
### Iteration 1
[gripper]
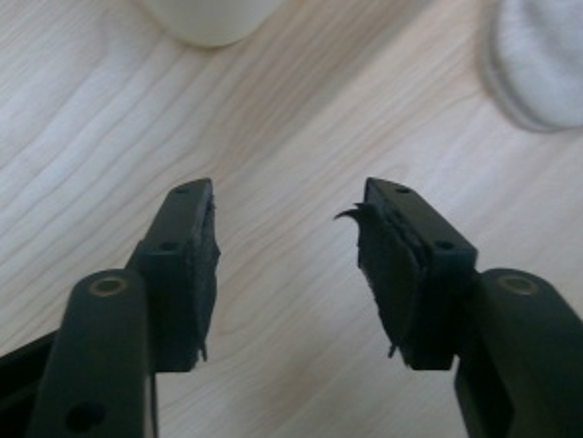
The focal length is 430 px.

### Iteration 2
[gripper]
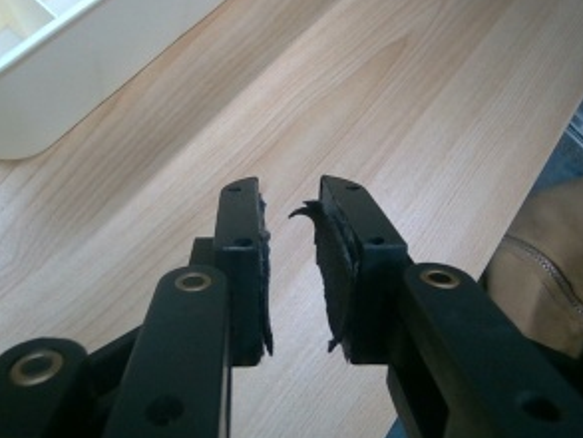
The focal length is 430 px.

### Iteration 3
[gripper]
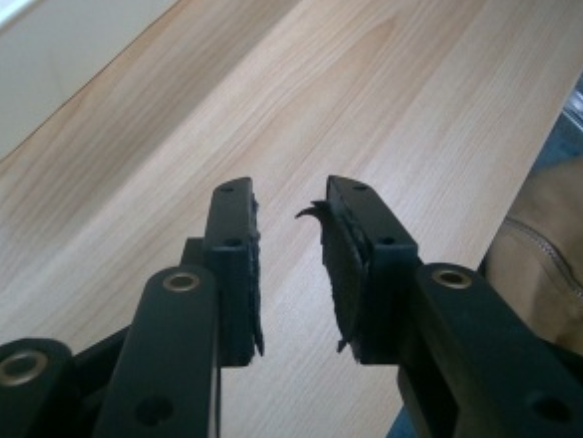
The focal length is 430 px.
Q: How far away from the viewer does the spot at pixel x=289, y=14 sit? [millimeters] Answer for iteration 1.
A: 179 mm
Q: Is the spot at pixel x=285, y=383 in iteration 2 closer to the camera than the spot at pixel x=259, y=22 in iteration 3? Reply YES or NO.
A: YES
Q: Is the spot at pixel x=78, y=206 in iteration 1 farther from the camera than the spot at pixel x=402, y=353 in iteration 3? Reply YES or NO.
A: YES
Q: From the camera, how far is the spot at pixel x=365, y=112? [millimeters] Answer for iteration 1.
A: 183 mm
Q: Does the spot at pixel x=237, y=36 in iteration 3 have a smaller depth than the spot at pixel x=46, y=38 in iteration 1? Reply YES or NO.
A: NO
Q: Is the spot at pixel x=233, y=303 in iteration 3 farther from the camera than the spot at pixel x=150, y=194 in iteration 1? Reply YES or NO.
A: NO
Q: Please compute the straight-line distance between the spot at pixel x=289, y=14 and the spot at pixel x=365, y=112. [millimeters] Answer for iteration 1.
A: 51 mm
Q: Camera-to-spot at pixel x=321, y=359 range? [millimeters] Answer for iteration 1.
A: 181 mm
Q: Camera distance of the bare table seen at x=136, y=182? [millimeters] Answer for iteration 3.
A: 190 mm
